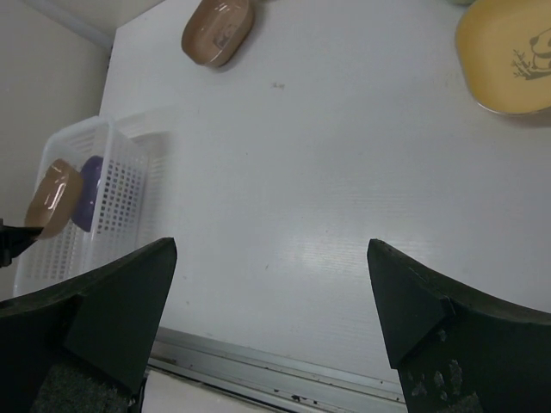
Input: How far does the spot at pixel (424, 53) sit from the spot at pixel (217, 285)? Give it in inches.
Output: Around 16.3 in, point to point.
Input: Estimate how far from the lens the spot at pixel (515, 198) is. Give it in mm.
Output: 319 mm or so.
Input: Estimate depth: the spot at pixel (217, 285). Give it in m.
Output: 0.502 m or so.
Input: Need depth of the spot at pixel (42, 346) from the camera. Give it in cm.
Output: The spot at pixel (42, 346) sits about 6.8 cm away.
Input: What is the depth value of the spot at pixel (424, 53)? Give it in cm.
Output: Depth: 39.8 cm.
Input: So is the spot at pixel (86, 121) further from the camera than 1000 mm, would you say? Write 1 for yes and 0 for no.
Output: 0
